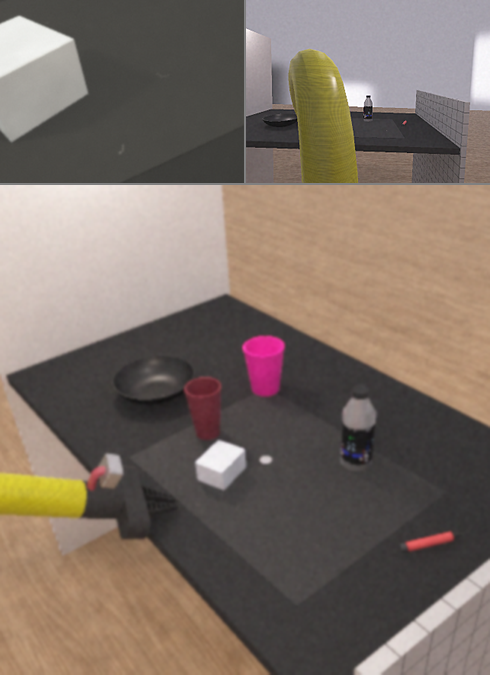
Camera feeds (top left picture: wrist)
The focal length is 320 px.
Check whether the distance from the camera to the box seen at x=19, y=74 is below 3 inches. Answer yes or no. no
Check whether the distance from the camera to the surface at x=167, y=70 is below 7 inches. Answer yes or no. no
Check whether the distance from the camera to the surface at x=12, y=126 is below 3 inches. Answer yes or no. no
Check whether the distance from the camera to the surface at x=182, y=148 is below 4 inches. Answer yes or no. no
